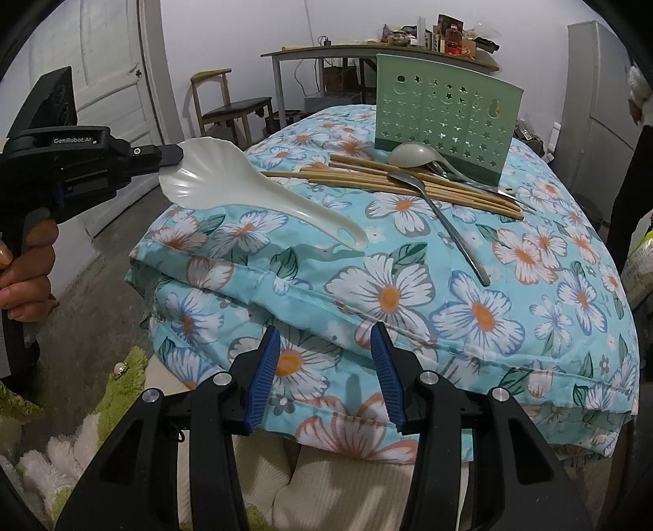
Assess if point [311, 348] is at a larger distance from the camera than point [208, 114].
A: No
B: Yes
A
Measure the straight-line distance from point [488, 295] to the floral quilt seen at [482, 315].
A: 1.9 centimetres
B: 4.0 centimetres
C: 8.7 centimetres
A
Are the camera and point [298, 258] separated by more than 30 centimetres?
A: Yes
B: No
B
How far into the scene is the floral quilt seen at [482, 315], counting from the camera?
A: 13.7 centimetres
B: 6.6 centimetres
A
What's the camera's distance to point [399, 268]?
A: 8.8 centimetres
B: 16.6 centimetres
B
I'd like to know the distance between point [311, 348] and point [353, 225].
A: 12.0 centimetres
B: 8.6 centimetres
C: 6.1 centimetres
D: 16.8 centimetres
B
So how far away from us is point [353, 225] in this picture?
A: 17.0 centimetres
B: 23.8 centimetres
A
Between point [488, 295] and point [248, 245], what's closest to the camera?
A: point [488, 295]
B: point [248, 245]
A
